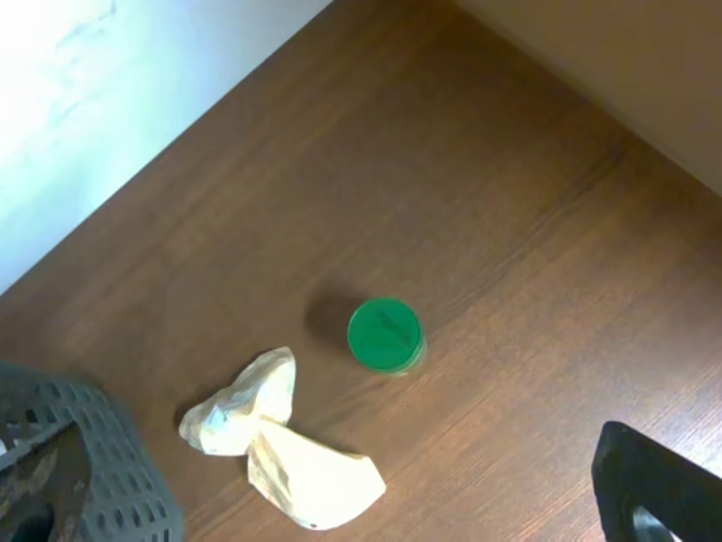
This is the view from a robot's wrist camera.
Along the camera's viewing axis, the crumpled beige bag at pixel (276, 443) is 44.8 cm out.
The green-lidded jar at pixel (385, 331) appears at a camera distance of 43.7 cm.
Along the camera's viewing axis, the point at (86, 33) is 46.5 cm out.
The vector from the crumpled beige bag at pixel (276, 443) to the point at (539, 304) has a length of 29.2 cm.
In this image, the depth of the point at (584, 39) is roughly 49.7 cm.
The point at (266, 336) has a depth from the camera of 54.4 cm.
